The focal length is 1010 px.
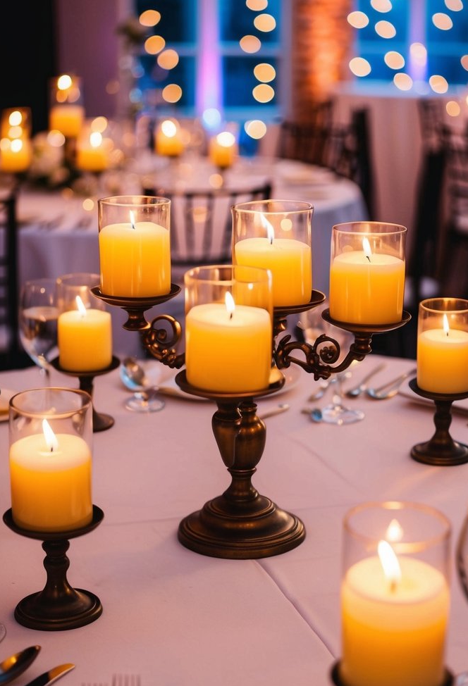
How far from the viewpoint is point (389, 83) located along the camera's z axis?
8.90 m

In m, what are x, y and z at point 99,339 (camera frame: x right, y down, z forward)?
(-0.21, 0.00, 1.56)

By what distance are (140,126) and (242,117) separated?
166 inches

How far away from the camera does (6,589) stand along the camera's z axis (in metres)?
1.14

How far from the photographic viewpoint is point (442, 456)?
148cm

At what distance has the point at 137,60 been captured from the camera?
801 centimetres

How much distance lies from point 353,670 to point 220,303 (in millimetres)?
475

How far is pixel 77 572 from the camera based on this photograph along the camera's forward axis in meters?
1.19

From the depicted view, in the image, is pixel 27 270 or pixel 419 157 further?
pixel 419 157

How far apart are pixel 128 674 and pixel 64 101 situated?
3.40 metres

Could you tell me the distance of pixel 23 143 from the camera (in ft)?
12.6

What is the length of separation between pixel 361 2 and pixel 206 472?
7.92 metres

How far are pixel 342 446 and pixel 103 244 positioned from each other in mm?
531

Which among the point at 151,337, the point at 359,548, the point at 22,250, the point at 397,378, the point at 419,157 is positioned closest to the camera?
the point at 359,548

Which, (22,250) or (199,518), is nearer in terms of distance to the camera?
(199,518)

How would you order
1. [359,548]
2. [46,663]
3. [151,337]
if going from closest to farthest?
[359,548] → [46,663] → [151,337]

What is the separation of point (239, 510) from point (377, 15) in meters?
8.15

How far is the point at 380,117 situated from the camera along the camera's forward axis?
24.0ft

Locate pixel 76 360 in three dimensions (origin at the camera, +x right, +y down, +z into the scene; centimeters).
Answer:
(-24, 3, 155)

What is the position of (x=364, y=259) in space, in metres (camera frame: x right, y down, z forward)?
(0.16, -0.10, 1.25)

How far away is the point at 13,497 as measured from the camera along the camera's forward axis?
3.40 ft

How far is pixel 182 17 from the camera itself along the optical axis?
823 cm

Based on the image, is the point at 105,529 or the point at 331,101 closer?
the point at 105,529
